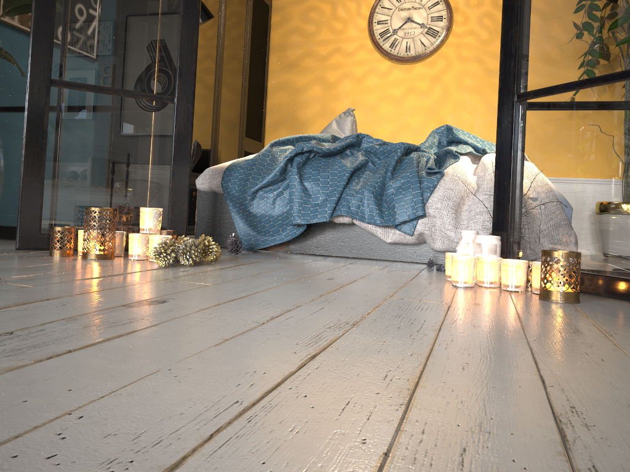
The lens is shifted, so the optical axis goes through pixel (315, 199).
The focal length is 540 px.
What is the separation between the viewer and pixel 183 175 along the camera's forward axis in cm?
233

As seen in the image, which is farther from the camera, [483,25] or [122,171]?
[483,25]

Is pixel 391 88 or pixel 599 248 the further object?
pixel 391 88

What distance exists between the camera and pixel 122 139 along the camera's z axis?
222 cm

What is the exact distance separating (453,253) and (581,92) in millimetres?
664

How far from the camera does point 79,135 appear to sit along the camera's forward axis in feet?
7.05

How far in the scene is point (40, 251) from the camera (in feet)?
6.99

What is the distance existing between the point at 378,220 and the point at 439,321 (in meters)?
1.33

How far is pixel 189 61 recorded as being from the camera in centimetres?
235

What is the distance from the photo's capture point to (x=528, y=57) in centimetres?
190

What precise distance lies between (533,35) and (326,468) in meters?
1.80

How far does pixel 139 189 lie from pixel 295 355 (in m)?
1.64

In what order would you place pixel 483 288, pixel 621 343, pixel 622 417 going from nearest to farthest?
pixel 622 417
pixel 621 343
pixel 483 288

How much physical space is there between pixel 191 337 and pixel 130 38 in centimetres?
171

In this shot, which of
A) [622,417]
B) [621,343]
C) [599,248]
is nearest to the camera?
[622,417]

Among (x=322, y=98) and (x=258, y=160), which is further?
(x=322, y=98)

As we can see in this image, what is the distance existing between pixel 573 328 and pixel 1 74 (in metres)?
2.75

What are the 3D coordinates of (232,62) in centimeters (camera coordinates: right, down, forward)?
(-67, -110, 441)

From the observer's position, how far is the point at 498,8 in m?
4.56

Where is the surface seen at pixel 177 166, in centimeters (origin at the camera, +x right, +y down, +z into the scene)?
(-59, -14, 232)

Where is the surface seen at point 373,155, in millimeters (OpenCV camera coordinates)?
(303, -222, 2809)

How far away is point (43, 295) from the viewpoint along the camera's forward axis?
1.18 m

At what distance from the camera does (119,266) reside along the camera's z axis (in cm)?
179
